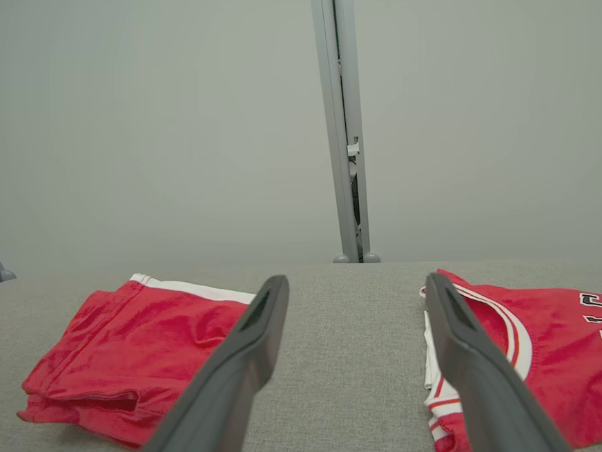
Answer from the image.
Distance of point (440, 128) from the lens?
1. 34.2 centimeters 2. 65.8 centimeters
2.
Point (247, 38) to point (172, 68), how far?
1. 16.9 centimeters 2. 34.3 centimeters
1.
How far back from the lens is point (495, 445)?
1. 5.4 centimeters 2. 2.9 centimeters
1.
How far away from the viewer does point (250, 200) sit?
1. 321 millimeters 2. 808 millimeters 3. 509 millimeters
2.
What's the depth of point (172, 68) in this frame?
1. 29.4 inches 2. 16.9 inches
1.
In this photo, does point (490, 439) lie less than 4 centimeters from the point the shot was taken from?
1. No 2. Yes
1.
